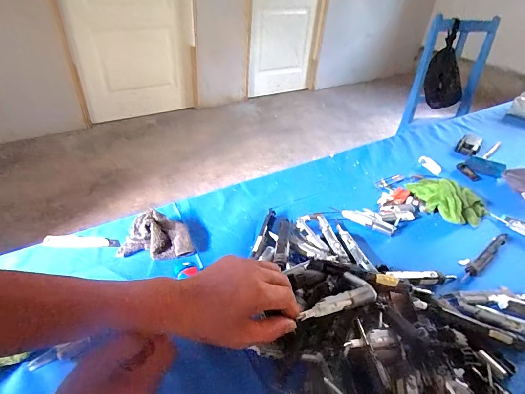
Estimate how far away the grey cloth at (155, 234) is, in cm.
53.7
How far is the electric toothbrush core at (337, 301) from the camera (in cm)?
39.2
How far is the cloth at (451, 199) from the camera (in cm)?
66.5
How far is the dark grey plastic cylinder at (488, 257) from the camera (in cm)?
55.6
